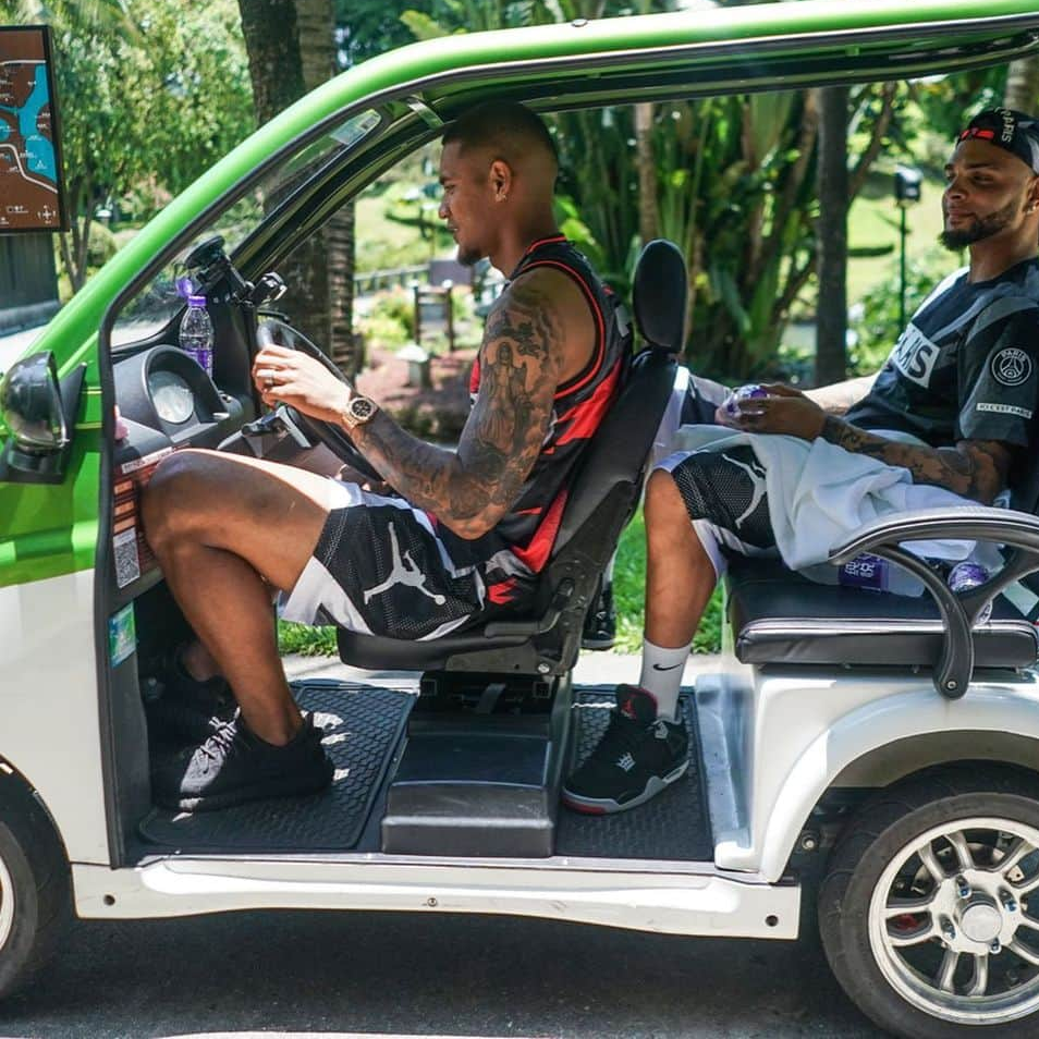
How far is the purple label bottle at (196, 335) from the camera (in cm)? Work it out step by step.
Edge pixels: (201, 294), (201, 368)
True span ≈ 18.2 cm
Span in pixels = 368 − 294 = 74 px
Focal length ≈ 1350 px
Depth = focal length × true span / span in pixels = 1350 × 18.2 / 74 = 332.0 cm
